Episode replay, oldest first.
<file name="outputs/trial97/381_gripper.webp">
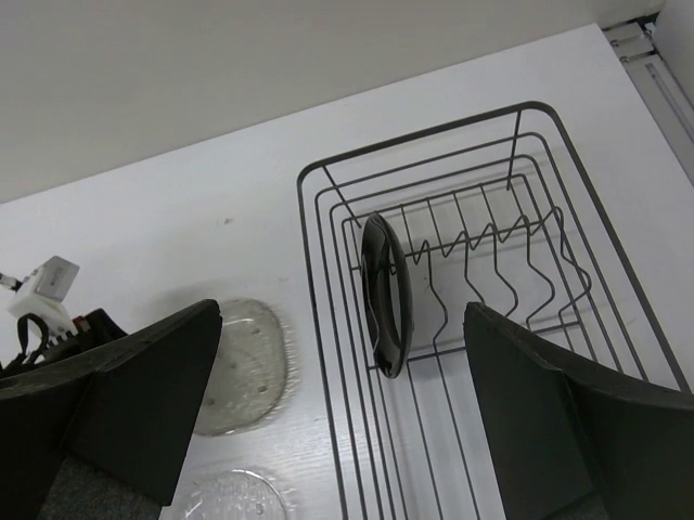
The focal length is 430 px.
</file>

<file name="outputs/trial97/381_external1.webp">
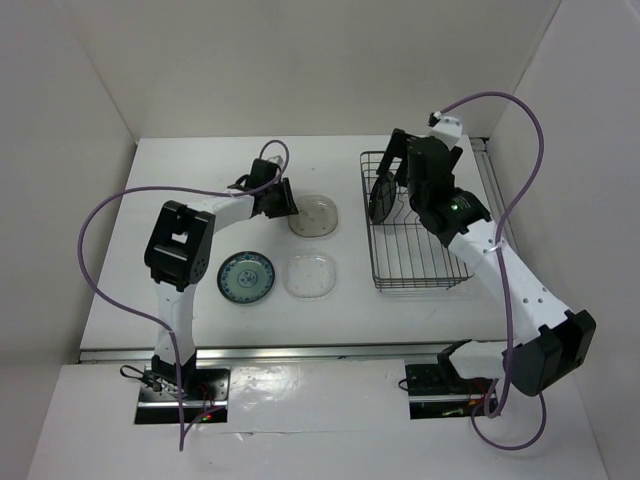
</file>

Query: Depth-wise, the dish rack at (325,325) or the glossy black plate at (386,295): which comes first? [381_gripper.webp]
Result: The glossy black plate
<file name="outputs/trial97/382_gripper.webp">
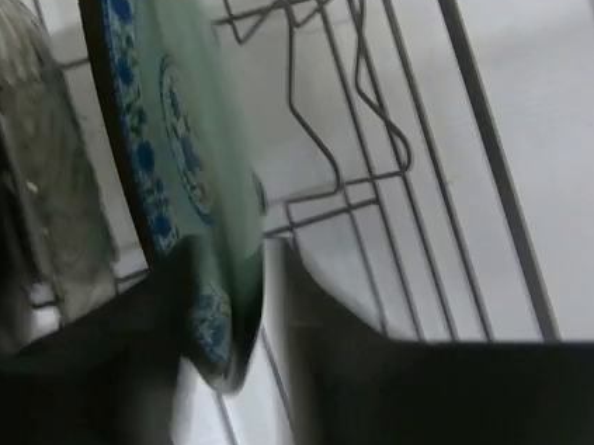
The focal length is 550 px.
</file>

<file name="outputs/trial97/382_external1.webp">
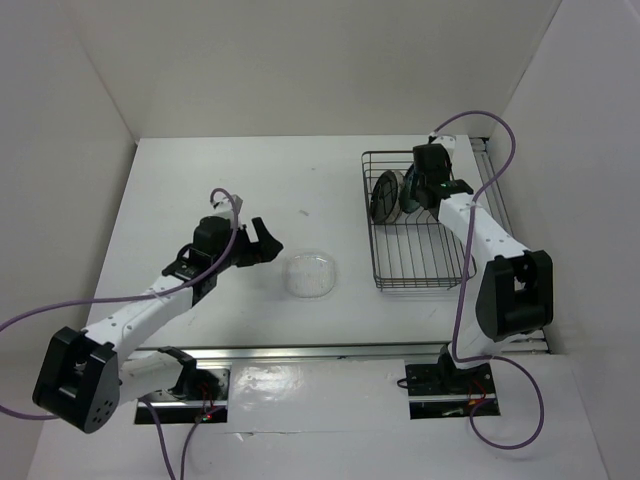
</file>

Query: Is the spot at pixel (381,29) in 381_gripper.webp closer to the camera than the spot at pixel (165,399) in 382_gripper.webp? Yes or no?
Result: No
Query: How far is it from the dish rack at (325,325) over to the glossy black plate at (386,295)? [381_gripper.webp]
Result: ~13.0 centimeters
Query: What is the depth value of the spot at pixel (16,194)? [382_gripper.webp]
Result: ~16.5 centimeters
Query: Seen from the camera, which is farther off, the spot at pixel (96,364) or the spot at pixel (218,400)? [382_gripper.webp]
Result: The spot at pixel (218,400)
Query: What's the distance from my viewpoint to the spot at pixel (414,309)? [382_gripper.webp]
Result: ~30.9 centimeters
